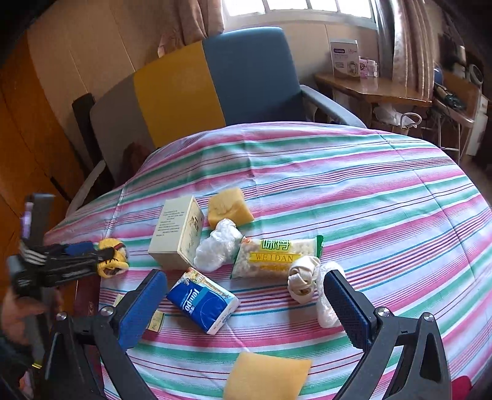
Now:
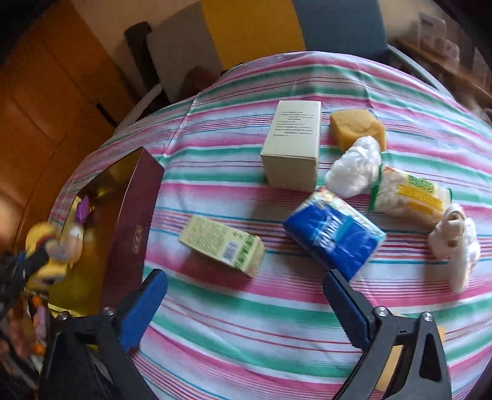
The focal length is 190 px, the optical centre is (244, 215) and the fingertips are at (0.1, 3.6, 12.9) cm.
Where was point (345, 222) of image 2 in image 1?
[201, 292]
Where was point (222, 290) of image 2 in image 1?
[142, 341]
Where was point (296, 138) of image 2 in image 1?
[168, 236]
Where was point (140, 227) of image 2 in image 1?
[91, 303]
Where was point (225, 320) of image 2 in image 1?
[147, 360]
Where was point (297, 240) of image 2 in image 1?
[176, 307]
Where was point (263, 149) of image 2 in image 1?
[150, 247]
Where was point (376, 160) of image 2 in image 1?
[231, 237]
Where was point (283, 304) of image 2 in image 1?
[179, 348]
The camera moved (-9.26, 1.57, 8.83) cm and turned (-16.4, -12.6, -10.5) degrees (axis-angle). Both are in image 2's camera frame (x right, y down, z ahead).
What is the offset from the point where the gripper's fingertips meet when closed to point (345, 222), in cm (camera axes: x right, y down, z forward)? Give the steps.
Match in image 1: (201, 292)
Lens distortion: too large to triangulate
Depth by eye ≈ 13.7 cm
Right of the camera ≈ 8.1 cm
Down from the camera ≈ 0.6 cm
From the fingertips = (right, down, depth) - fingertips = (8.1, 0.6, 13.7) - (0.1, 3.6, 12.9) = (8.0, -3.0, 0.8) cm
Would closing now pinch that exact spot? no
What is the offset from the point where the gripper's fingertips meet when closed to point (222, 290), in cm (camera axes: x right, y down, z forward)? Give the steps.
Match in image 1: (142, 341)
Lens distortion: too large to triangulate
Depth by eye ≈ 16.6 cm
Right of the camera ≈ -2.1 cm
Down from the camera ≈ 7.0 cm
From the fingertips = (right, down, depth) - fingertips = (-2.1, 7.0, 16.6) - (0.1, 3.6, 12.9) = (-2.2, 3.4, 3.7) cm
Would closing now pinch that exact spot? no
